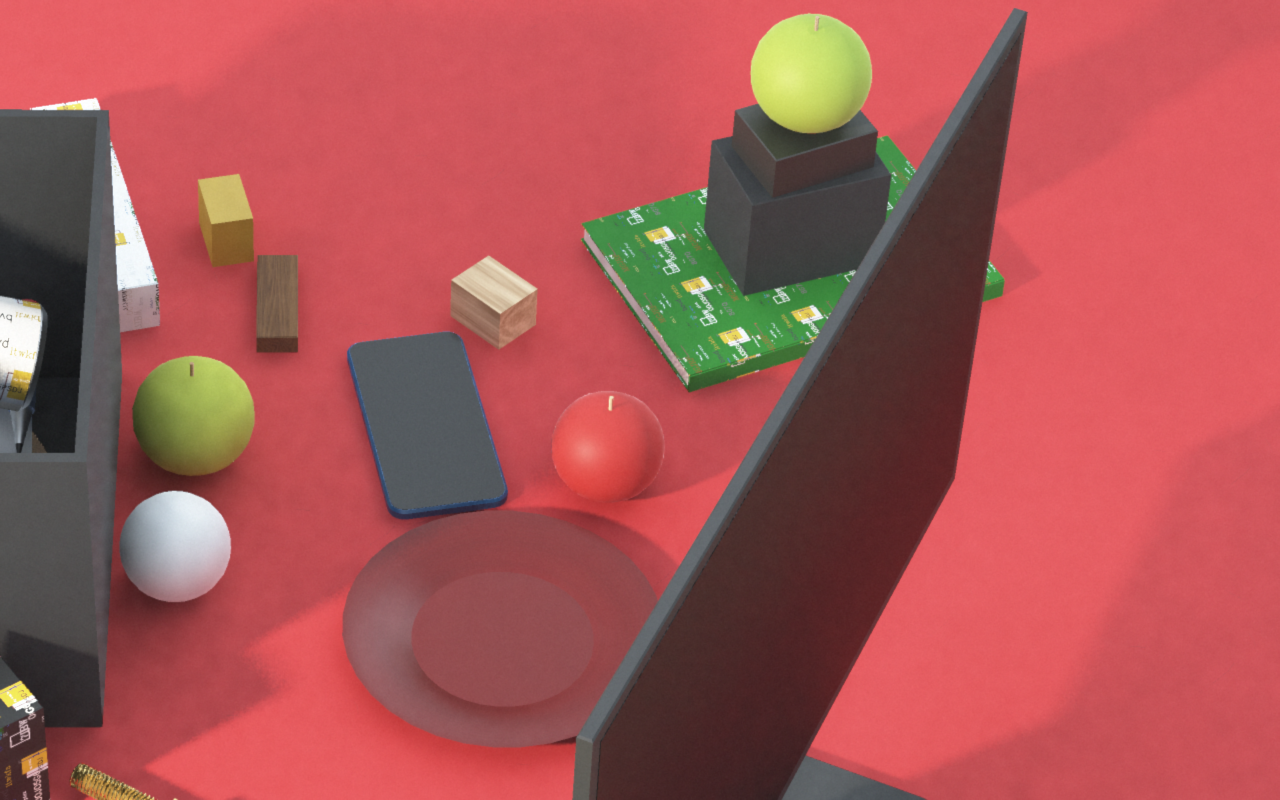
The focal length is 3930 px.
The photo places the surface at 558,619 at a depth of 2.38m.
Measured from the camera, the block located at 277,303 is 2.56m away.
The distance between the lens and the box located at 800,152 is 2.52m.
